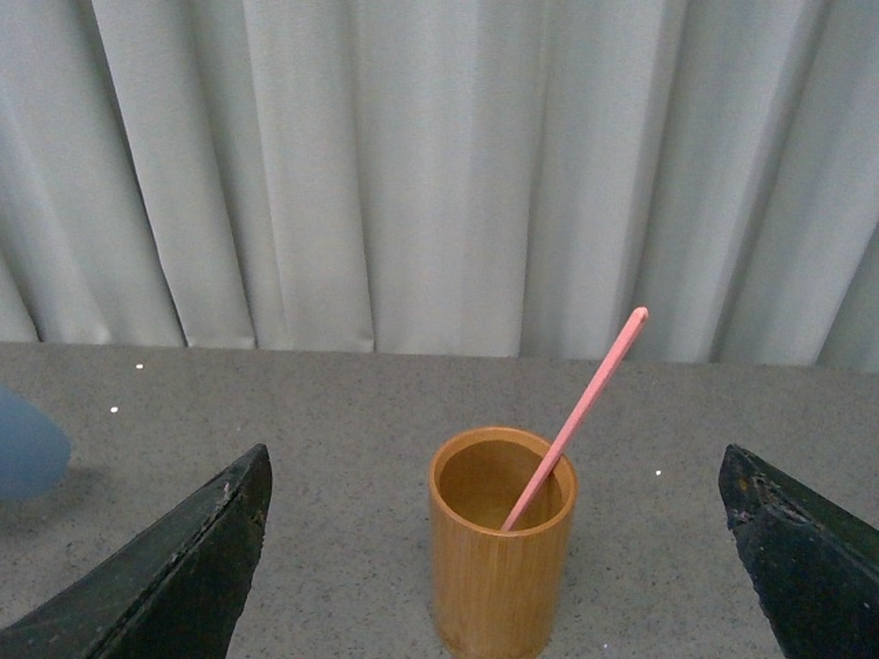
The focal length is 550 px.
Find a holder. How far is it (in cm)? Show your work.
Location: (501, 591)
Opposite edges: (433, 542), (566, 542)
Apparent size = 566 - 433 = 133 px
Physical size ~ 7.3 cm
Depth = focal length * physical size / apparent size = 550 * 7.3 / 133 = 30.2 cm
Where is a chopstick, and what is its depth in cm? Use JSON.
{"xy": [576, 412], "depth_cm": 30.4}
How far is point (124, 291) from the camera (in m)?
0.614
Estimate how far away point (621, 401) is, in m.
0.566
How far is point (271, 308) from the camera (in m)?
0.633
